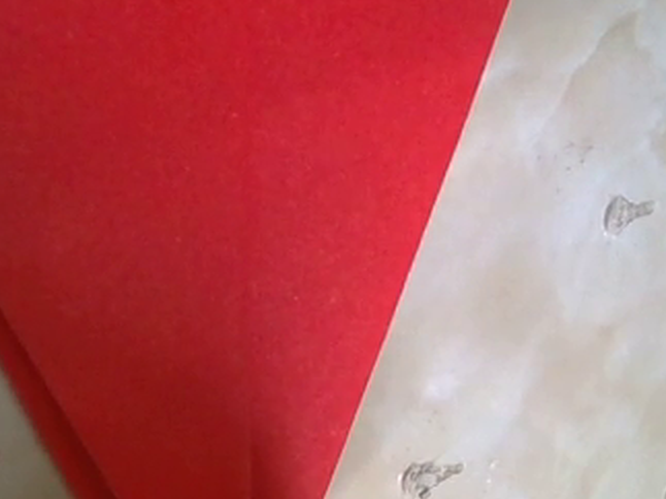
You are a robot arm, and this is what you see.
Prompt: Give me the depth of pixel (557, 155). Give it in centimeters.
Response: 11.7 centimeters.

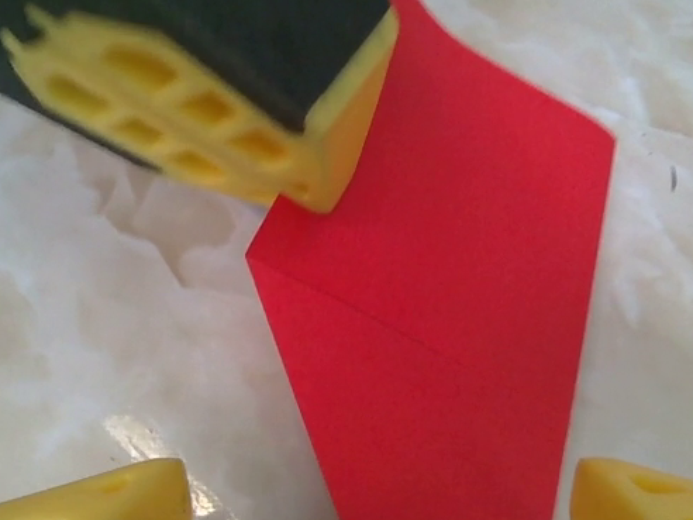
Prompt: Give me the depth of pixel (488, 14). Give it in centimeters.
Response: 23.1 centimeters.

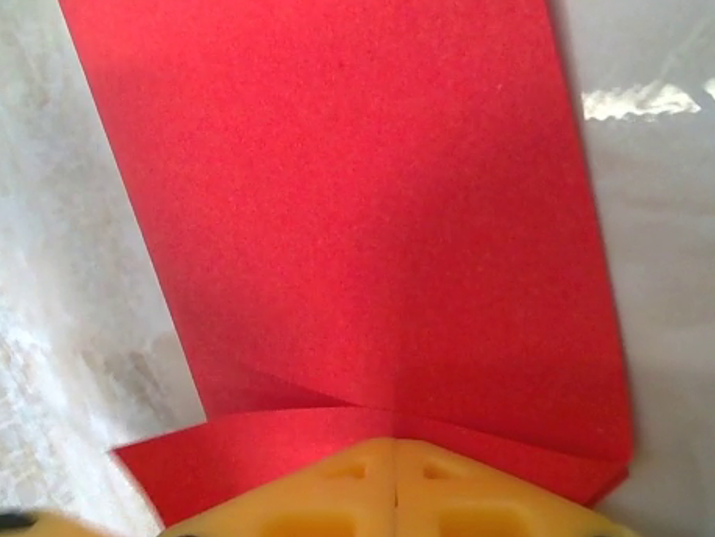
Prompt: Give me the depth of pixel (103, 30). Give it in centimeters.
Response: 11.8 centimeters.

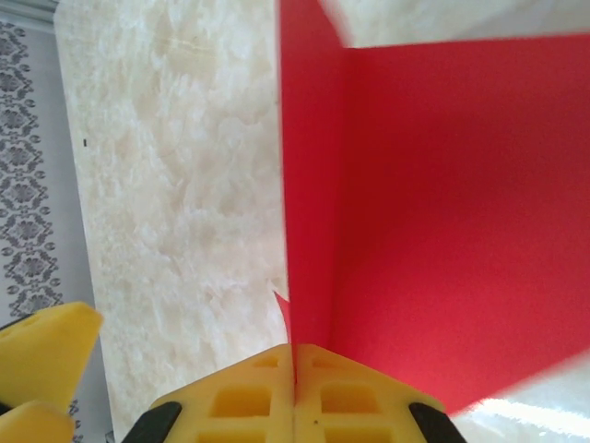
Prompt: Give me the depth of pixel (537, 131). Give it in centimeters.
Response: 13.0 centimeters.

